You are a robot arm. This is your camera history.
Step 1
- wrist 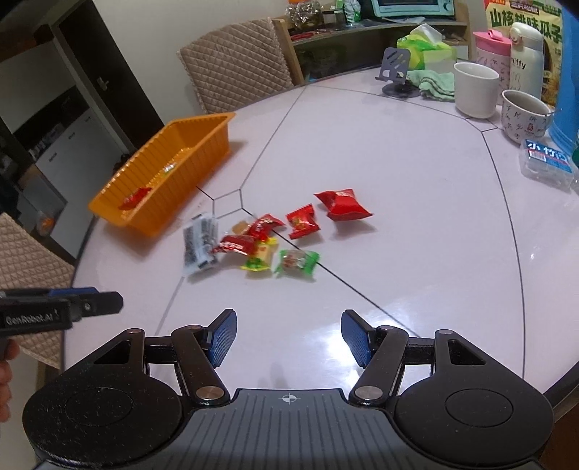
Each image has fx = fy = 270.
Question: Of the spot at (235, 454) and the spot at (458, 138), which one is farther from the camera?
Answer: The spot at (458, 138).

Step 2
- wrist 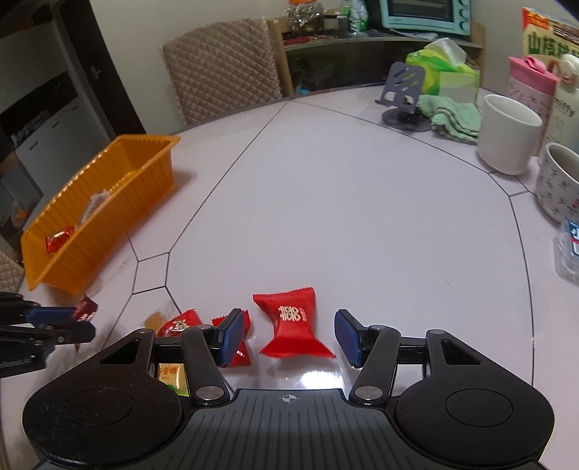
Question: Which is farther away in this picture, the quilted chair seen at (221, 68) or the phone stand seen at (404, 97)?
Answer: The quilted chair.

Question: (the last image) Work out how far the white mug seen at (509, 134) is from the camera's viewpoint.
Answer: 21.3 centimeters.

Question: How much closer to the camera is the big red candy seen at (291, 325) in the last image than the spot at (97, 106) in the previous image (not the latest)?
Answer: 196.6 centimeters.

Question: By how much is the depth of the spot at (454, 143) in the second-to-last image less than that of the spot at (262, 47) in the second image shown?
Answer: 48.9 centimeters.

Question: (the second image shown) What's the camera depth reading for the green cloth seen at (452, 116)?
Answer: 30.1 centimeters.

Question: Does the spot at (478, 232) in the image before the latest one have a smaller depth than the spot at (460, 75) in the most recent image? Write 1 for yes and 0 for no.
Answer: 1

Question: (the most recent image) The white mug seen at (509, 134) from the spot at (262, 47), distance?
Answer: 94.2 centimeters.

